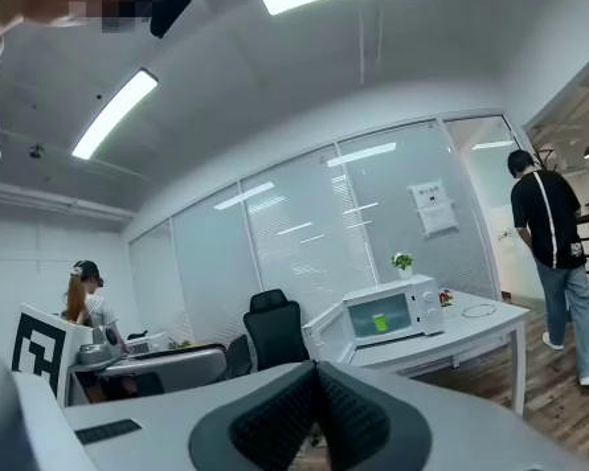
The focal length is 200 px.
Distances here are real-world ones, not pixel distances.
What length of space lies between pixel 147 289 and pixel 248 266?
180.7 cm

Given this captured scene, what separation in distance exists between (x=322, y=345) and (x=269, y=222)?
1.57 m

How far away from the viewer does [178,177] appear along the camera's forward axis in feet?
8.44

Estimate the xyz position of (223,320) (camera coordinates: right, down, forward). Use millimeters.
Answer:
(-822, 946, 2091)

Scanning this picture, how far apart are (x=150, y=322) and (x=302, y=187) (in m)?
2.87

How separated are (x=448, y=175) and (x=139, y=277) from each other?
414.3cm

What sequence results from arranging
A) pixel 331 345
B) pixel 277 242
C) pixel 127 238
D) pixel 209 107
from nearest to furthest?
pixel 331 345 < pixel 277 242 < pixel 209 107 < pixel 127 238

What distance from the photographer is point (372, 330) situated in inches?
34.48

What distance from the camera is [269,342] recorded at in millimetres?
1684

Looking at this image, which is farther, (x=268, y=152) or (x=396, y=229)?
(x=268, y=152)

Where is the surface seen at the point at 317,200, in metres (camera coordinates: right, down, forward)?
(0.216, -0.344, 1.938)

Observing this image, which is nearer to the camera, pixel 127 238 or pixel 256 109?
pixel 256 109

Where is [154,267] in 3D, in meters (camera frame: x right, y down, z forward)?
(-2.002, 0.418, 2.548)

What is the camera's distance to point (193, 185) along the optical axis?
245.2 cm

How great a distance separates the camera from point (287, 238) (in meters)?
1.98

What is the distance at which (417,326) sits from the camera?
764 millimetres

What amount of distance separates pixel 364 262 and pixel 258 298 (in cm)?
103.3

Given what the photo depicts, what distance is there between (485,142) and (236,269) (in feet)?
9.89

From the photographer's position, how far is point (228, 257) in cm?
216.0

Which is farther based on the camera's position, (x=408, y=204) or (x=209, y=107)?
(x=209, y=107)

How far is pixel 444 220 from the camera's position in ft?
5.03

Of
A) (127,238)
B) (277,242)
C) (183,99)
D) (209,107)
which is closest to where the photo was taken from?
(277,242)

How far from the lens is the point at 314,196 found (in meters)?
1.95
